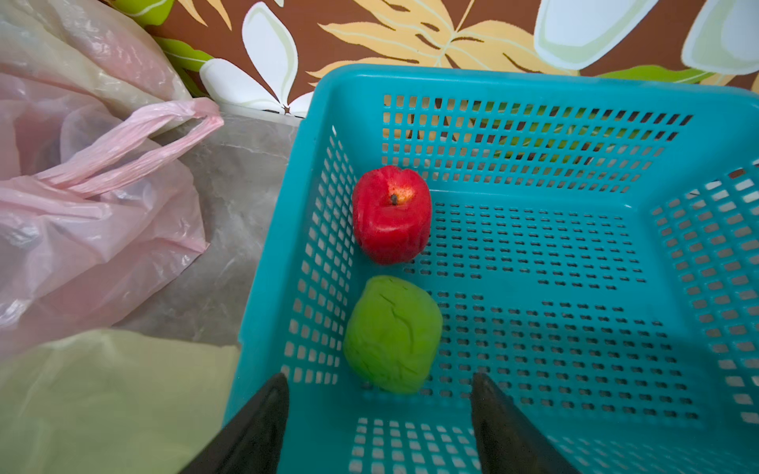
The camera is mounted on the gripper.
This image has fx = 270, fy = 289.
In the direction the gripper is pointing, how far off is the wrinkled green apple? 6.3 centimetres.
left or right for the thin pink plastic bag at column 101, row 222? Left.
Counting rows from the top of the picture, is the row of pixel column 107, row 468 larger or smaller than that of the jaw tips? Larger.
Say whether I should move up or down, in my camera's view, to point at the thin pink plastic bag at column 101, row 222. Up.
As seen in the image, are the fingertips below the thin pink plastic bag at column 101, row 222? Yes.
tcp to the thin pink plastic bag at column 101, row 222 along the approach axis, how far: 10.4 centimetres.
